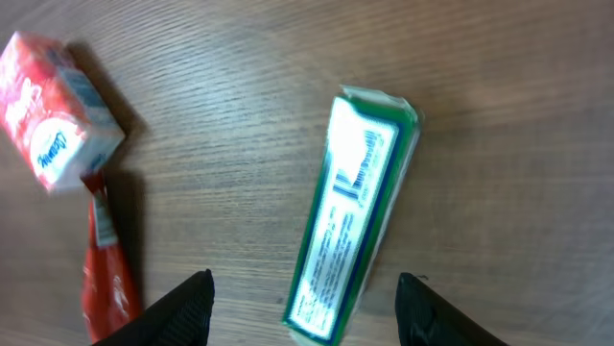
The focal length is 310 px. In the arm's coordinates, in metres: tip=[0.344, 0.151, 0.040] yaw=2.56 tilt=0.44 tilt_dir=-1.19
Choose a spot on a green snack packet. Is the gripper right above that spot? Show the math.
Green snack packet: pixel (374, 126)
Spot straight below the gripper: (321, 262)
Gap right in the image ≈ 0.017 m
Gap up in the image ≈ 0.048 m
Image right, in the arm's axes = (cos(yaw), sin(yaw)) = (cos(2.56), sin(2.56)) = (-0.836, 0.549)
Image up, in the arm's axes = (-sin(yaw), cos(yaw)) = (-0.549, -0.836)
Move = gap right × image right + gap up × image up = 0.017 × (-0.836, 0.549) + 0.048 × (-0.549, -0.836) = (-0.041, -0.031) m
Goal = tip + move = (0.344, 0.151) + (-0.041, -0.031) = (0.303, 0.120) m
Length of the move = √((-0.041)² + (-0.031)²) = 0.051 m
Lined up (within 0.02 m)? 0.051 ≥ 0.02, so no
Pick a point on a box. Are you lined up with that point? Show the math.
Box: pixel (64, 133)
Spot straight below the gripper: (321, 262)
Gap right in the image ≈ -0.146 m
Gap up in the image ≈ 0.042 m
Image right, in the arm's axes = (cos(yaw), sin(yaw)) = (cos(2.56), sin(2.56)) = (-0.836, 0.549)
Image up, in the arm's axes = (-sin(yaw), cos(yaw)) = (-0.549, -0.836)
Move = gap right × image right + gap up × image up = -0.146 × (-0.836, 0.549) + 0.042 × (-0.549, -0.836) = (0.099, -0.115) m
Goal = tip + move = (0.344, 0.151) + (0.099, -0.115) = (0.443, 0.036) m
Length of the move = √(0.099² + (-0.115)²) = 0.152 m
Lined up (within 0.02 m)? 0.152 ≥ 0.02, so no
